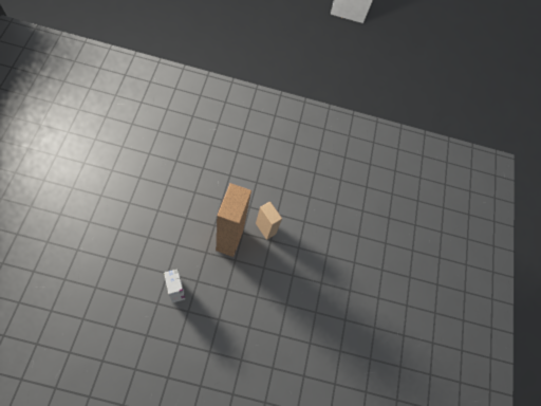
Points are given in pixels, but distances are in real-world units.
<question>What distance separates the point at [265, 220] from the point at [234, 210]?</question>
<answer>approx. 12.5cm</answer>
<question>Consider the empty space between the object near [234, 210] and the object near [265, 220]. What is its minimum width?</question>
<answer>approx. 2.4cm</answer>
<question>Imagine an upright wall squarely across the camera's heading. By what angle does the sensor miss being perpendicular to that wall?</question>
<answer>approx. 24 deg</answer>
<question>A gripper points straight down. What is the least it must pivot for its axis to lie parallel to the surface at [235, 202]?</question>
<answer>approx. 90 deg</answer>
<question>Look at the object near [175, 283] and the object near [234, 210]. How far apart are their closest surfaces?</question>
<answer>approx. 7.7cm</answer>
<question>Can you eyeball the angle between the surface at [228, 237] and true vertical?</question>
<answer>approx. 0 deg</answer>
